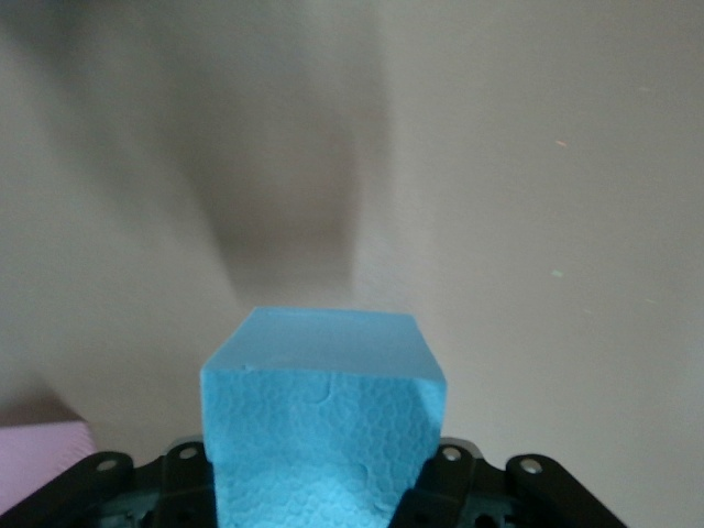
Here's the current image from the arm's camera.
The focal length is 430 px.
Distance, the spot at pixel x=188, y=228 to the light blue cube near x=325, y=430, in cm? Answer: about 13.7 cm
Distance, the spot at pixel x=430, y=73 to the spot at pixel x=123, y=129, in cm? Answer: about 13.6 cm
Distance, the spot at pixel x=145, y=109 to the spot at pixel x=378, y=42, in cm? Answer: about 10.3 cm
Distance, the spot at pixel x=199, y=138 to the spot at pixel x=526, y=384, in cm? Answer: about 23.8 cm
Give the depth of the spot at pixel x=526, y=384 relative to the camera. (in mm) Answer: about 273 mm
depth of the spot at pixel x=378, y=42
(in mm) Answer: about 180 mm
